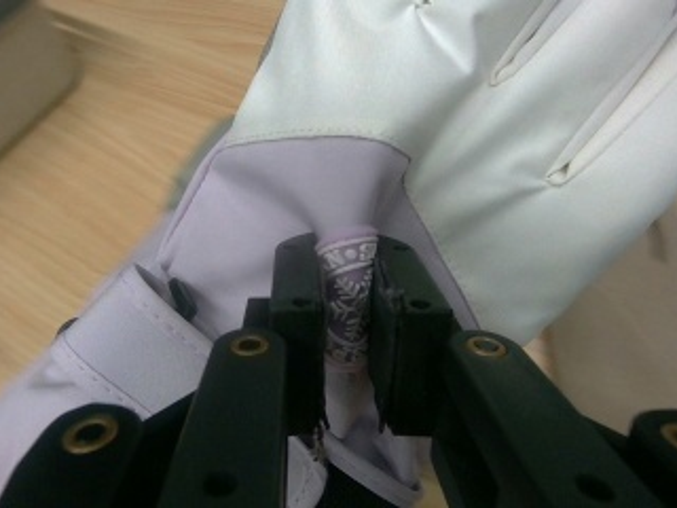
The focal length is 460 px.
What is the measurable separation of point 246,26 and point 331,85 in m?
0.34

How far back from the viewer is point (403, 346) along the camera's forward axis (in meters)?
0.08

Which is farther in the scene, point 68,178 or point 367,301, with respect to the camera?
point 68,178

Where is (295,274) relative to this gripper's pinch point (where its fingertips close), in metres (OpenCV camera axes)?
(-0.007, -0.003, -0.025)

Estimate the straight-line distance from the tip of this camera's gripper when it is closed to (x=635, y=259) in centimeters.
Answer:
22.3

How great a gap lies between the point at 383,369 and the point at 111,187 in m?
0.29

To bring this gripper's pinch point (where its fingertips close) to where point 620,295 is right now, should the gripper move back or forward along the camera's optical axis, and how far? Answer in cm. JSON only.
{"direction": "forward", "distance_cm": 14.3}

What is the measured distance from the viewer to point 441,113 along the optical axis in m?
0.10

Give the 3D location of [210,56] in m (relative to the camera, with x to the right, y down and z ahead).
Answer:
(-0.105, -0.162, 0.366)

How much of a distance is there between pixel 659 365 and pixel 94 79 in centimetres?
42.7

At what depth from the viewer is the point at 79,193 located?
306mm

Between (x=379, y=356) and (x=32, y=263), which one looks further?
(x=32, y=263)

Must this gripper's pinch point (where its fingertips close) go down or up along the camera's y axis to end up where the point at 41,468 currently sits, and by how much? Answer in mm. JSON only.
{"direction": "down", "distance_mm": 18}

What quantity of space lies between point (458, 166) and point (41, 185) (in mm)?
317

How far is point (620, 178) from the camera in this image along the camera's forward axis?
11.0 centimetres

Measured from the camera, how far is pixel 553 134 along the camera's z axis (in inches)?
4.27

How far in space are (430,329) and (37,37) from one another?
370 millimetres

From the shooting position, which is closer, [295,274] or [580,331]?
[295,274]

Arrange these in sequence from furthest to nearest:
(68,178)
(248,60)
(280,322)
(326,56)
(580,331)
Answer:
1. (248,60)
2. (68,178)
3. (580,331)
4. (326,56)
5. (280,322)

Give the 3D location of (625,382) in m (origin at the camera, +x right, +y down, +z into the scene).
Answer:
(0.138, 0.062, 0.235)

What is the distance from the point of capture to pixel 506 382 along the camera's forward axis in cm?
6.6

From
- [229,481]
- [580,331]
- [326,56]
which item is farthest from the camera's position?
[580,331]

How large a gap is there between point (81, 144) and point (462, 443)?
35.0 centimetres

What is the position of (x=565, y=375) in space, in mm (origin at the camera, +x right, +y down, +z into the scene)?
(111, 60, 237)

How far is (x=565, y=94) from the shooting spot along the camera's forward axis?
4.08 inches

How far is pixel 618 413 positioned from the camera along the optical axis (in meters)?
0.23

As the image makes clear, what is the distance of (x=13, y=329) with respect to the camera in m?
0.26
